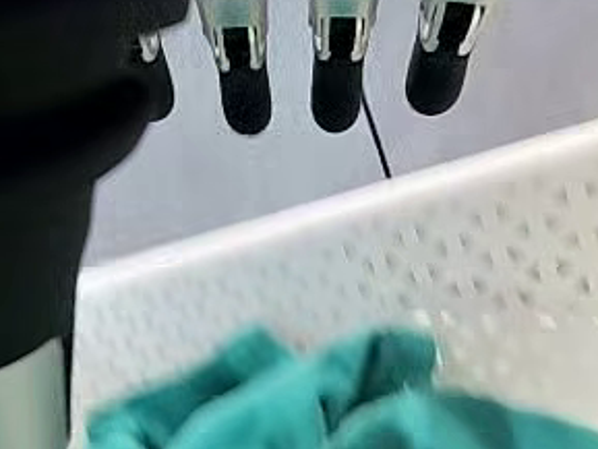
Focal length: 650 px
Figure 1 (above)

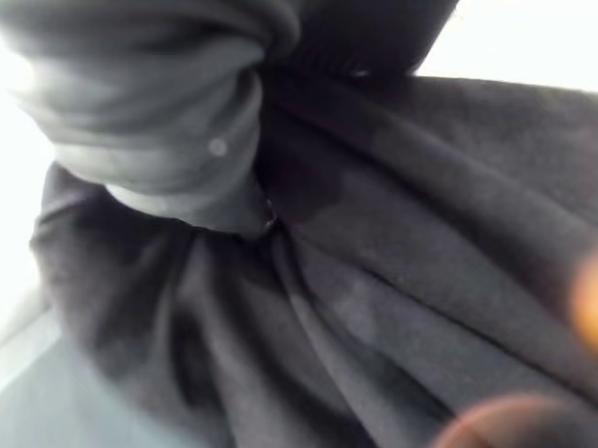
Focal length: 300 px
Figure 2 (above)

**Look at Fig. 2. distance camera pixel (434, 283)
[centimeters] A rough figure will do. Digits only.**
7

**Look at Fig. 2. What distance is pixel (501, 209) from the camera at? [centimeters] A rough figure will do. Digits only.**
7

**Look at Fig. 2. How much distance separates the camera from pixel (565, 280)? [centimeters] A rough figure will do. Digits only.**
7

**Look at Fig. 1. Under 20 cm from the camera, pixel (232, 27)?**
Yep

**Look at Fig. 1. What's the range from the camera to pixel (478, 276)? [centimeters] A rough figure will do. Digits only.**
27

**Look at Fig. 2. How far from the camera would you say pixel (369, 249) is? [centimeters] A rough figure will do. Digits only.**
8

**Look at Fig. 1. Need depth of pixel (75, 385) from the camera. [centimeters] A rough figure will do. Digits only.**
29

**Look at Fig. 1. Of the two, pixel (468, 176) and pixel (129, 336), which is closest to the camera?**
pixel (468, 176)

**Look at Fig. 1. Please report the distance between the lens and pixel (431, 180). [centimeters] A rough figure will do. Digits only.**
26

